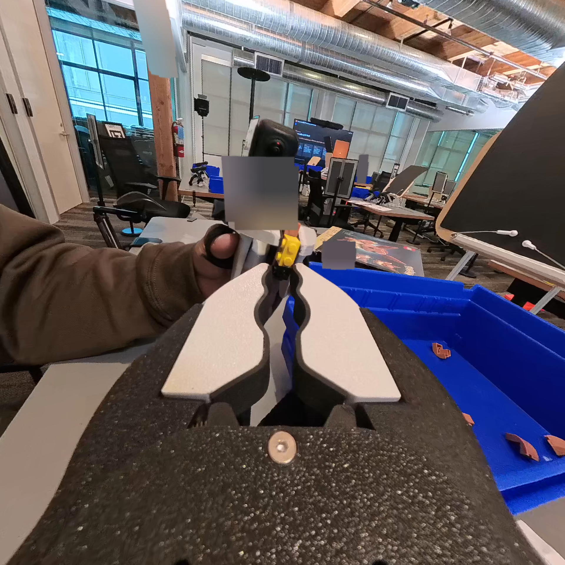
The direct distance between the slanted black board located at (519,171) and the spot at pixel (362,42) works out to 5.36 meters.
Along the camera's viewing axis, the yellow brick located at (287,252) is 0.13 meters out.
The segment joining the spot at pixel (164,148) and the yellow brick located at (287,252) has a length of 3.19 meters.
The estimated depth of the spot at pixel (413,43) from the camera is 4.49 meters.
